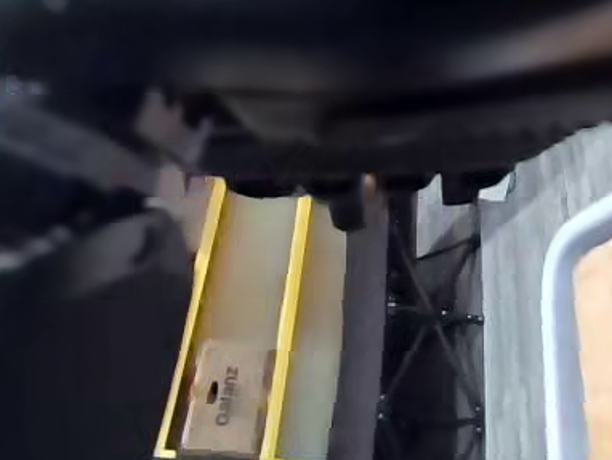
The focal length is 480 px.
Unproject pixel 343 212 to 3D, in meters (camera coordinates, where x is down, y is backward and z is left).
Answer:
(-0.004, -0.110, -0.009)

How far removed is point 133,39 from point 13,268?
26mm

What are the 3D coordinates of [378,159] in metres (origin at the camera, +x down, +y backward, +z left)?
(-0.010, -0.070, -0.010)

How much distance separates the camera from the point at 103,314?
0.185 feet

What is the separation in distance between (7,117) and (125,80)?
0.014 m

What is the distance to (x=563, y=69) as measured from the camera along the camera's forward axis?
5.4cm

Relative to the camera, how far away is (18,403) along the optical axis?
51 millimetres

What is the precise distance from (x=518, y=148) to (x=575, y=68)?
0.048 ft

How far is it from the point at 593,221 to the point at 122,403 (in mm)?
356

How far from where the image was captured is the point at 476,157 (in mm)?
69

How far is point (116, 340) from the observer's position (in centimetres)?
5.8

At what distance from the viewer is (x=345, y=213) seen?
11.1 centimetres

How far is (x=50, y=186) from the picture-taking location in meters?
0.055

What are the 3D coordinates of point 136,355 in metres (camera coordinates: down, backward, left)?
(0.016, -0.060, 0.021)

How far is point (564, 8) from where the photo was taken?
49 mm

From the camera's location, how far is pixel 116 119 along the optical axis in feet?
0.190
